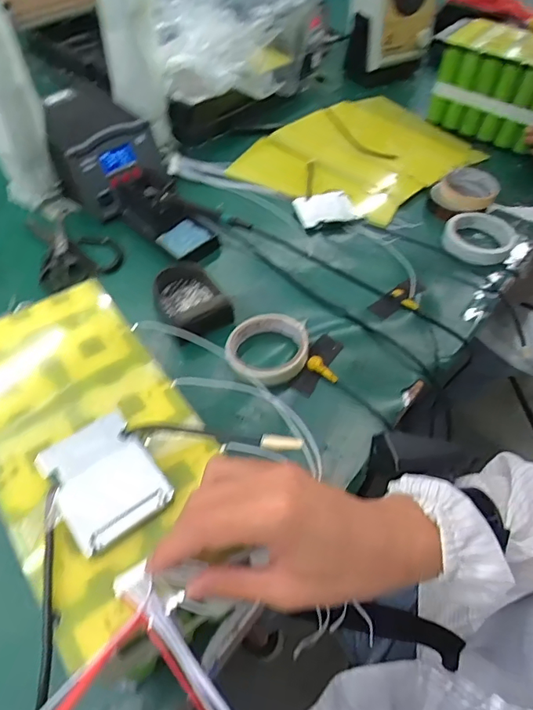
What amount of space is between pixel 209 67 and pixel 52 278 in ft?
1.302

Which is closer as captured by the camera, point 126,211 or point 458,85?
point 126,211

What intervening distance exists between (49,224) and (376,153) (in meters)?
0.531

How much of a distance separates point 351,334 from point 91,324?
30.9cm

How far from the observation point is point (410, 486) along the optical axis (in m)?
0.317

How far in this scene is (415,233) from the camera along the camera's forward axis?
684 millimetres

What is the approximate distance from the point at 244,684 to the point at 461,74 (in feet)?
3.254

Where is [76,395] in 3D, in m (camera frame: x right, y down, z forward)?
(-0.143, 0.030, 0.363)

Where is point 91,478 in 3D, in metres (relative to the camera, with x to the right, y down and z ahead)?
(-0.113, 0.080, 0.312)

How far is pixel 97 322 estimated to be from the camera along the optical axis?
1.320 feet

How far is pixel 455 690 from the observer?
37.4 centimetres

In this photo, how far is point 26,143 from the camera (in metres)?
0.644

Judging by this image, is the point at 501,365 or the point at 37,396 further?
the point at 501,365

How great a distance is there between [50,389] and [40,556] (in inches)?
4.91

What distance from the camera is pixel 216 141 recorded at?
0.858 m

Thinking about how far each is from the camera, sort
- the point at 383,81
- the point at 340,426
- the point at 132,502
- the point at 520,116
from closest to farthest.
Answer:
the point at 132,502 → the point at 340,426 → the point at 520,116 → the point at 383,81

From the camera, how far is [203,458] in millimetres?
330

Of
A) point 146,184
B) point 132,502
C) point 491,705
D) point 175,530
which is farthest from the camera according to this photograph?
point 146,184

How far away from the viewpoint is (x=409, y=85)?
1052 millimetres

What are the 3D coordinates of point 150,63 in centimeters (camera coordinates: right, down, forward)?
(-17.3, -43.8, 72.3)

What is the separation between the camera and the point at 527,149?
0.821 metres

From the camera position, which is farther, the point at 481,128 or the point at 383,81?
the point at 383,81

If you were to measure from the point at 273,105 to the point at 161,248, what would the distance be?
0.377m
